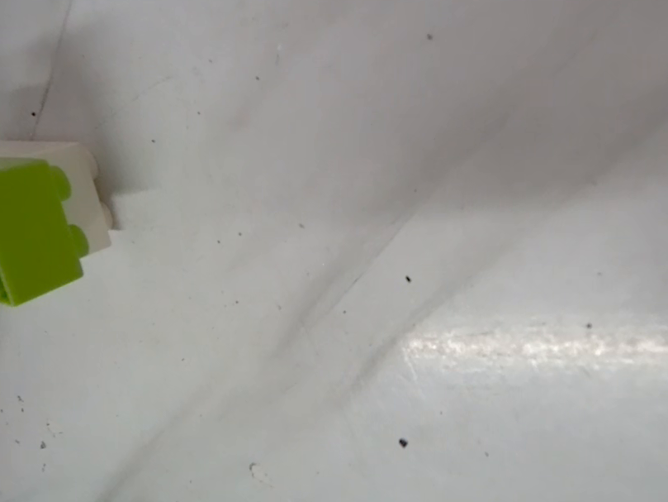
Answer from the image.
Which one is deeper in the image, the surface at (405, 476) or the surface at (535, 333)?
Out of the surface at (535, 333) and the surface at (405, 476), the one further from the camera is the surface at (405, 476).
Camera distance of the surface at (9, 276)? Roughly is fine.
The range from the camera to the surface at (9, 276) is 6 inches.
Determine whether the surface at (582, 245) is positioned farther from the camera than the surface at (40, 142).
No
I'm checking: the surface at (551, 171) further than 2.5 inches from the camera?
Yes
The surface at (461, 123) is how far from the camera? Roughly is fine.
Seen from the camera, the surface at (461, 123) lies at a depth of 4 inches.
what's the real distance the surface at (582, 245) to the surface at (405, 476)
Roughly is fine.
A straight line from the surface at (582, 245) to the surface at (405, 476) would be 3 inches long.
